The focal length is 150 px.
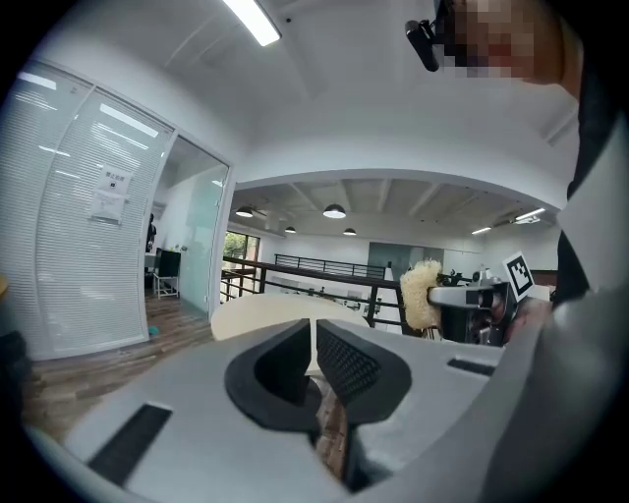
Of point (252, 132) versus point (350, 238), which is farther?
point (350, 238)

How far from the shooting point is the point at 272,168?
1.839m

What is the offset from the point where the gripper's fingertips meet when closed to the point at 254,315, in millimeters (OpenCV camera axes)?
(-371, 366, 722)

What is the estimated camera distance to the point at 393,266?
622.1 cm

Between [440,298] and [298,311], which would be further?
[298,311]

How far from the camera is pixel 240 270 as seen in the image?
6.105 metres

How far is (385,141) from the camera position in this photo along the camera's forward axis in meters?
1.368

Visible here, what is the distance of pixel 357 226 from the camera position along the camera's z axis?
681.1 cm

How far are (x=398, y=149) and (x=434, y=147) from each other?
0.437 metres

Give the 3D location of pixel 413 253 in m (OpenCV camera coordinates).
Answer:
(4.520, 0.266, 5.928)

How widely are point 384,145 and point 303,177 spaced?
1.037 m

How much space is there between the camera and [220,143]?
5.193 feet

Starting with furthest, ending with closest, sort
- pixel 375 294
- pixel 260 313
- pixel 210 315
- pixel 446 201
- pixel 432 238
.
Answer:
1. pixel 432 238
2. pixel 446 201
3. pixel 210 315
4. pixel 375 294
5. pixel 260 313

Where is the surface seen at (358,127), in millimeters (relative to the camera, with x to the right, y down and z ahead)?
(562, -1501, 1492)

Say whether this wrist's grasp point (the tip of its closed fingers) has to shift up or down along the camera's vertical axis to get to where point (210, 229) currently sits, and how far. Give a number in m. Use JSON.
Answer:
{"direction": "up", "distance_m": 0.318}

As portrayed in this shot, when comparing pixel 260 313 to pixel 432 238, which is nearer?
pixel 260 313

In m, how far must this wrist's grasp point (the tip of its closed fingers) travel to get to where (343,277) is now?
1.439

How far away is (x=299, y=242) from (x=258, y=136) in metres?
5.964

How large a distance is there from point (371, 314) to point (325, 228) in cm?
611.8

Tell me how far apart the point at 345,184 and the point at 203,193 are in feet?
13.194

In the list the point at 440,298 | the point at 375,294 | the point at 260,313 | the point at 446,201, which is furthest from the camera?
the point at 446,201

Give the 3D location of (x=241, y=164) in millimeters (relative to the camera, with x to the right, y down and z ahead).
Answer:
(-1120, -1311, 2008)

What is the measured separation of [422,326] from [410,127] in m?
2.138

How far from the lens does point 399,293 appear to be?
417.7 cm

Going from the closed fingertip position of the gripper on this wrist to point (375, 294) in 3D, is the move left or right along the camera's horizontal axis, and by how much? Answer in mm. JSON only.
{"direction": "right", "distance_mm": 617}

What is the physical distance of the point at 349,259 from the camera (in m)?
6.943

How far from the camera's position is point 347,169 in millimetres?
1490
